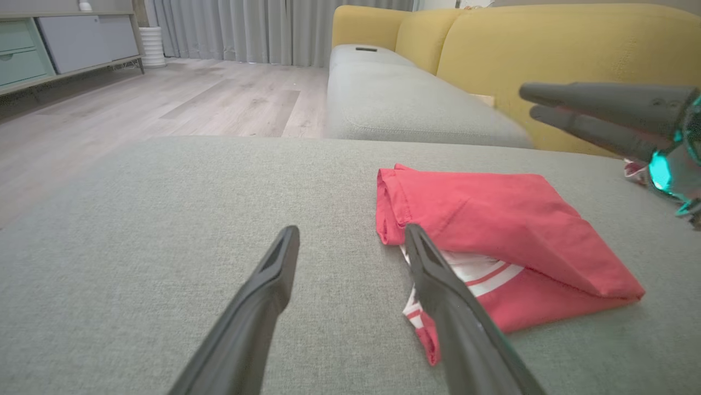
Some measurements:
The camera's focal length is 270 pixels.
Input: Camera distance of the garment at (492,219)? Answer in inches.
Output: 8.4
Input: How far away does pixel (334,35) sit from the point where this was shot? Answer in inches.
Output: 103.9
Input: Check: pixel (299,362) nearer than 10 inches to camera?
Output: yes
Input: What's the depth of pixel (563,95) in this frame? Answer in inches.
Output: 5.9
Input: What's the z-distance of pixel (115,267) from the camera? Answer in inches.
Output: 8.3
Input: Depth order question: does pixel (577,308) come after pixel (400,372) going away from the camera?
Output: yes
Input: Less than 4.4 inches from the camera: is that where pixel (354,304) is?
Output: no
